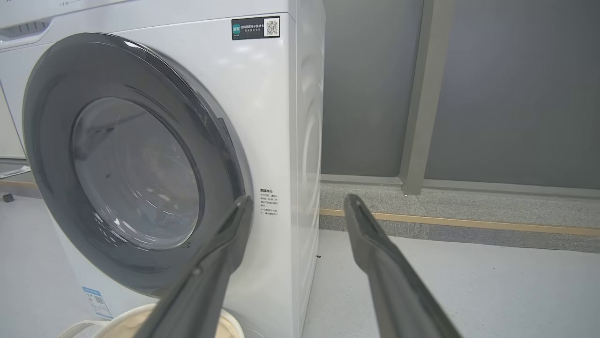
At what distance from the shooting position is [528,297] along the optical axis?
783 mm

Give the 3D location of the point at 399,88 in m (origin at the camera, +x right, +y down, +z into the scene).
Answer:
(0.536, -0.532, 1.239)

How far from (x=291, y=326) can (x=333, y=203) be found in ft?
2.38

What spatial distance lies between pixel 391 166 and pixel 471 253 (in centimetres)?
60.6

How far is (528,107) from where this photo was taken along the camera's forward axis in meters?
1.17

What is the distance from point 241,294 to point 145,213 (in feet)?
0.94

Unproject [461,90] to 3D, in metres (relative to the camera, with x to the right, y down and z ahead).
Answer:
(0.843, -0.504, 1.184)

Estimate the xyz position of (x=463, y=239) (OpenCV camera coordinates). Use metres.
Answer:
(0.776, 0.251, 1.075)

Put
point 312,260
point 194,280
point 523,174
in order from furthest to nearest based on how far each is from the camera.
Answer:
point 523,174, point 312,260, point 194,280

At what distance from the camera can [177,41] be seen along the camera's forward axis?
13.47 inches

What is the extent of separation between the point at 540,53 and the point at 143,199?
5.829 feet

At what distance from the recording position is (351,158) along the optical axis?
4.620ft

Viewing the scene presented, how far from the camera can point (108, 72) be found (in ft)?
1.10

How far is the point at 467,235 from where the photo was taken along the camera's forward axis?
1.07 m

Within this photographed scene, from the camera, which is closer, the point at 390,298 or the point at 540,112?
the point at 390,298

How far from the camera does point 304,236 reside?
0.57 metres

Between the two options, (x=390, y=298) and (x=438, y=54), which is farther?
(x=438, y=54)

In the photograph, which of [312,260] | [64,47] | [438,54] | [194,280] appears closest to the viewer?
[194,280]

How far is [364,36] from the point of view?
117.7 cm

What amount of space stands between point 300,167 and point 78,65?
1.272 feet

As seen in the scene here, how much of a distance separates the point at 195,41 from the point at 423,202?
1220 millimetres

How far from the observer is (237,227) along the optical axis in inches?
3.65
